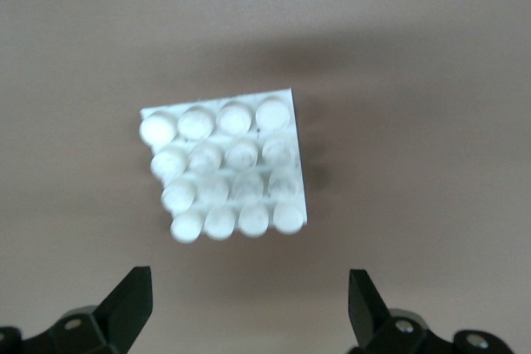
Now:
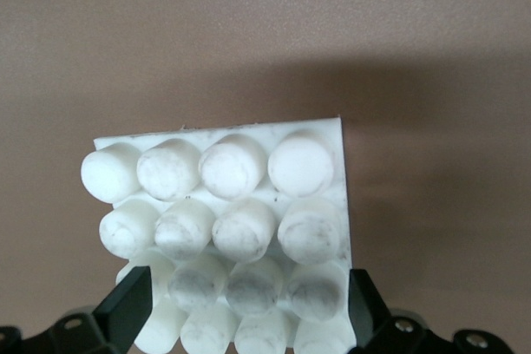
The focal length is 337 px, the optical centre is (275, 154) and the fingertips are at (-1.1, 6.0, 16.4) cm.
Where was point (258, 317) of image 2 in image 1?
[253, 204]
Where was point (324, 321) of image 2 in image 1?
[289, 198]
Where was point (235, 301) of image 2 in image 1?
[239, 195]
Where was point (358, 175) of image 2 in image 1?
[302, 119]
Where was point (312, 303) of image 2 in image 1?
[283, 189]
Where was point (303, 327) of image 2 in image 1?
[278, 206]
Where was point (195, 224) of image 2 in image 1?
[214, 153]
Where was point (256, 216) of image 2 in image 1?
[249, 145]
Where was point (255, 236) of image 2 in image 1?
[250, 155]
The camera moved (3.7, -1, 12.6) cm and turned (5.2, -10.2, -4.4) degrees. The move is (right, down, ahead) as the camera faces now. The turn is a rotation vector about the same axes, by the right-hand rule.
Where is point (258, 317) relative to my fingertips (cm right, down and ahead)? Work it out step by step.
Match in image 1: (253, 204)
Lens distortion: small
Corrected for the turn = (253, 204) rotated by (-5.2, 10.2, 4.4) degrees = (308, 236)
Parallax in y = 236 - 317 = -81 px
Pixels from centre = 236 - 154 = 82 px
Depth = (focal length * move down - pixels from centre * move ahead) / parallax = (337 * (-1) - 82 * 12.6) / (-81) = (-337 - 1033.2) / (-81) = -1370.2 / (-81) = 16.9 cm
Right of the camera = (x - centre x) * depth / focal length = (258 - 275) * 16.9 / 337 = -0.9 cm
Down from the camera = (y - centre y) * depth / focal length = (317 - 154) * 16.9 / 337 = 8.2 cm
From the fingertips = (right, down, depth) - fingertips = (-0.9, 8.2, 16.9) - (-1.1, 6.0, 16.4) = (0.2, 2.2, 0.5) cm
Would the fingertips close on that exact spot? no
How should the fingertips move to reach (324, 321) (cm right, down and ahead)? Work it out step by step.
Match in image 1: (289, 198)
Lens distortion: small
Corrected for the turn = (289, 198) rotated by (-5.2, 10.2, 4.4) degrees = (346, 234)
Parallax in y = 234 - 321 = -87 px
Pixels from centre = 234 - 154 = 80 px
Depth = (focal length * move down - pixels from centre * move ahead) / parallax = (337 * (-1) - 80 * 12.6) / (-87) = (-337 - 1008) / (-87) = -1345 / (-87) = 15.5 cm
Right of the camera = (x - centre x) * depth / focal length = (324 - 275) * 15.5 / 337 = 2.3 cm
Down from the camera = (y - centre y) * depth / focal length = (321 - 154) * 15.5 / 337 = 7.7 cm
From the fingertips = (right, down, depth) - fingertips = (2.3, 7.7, 15.5) - (-1.1, 6.0, 16.4) = (3.4, 1.7, -0.9) cm
Would the fingertips close on that exact spot? maybe
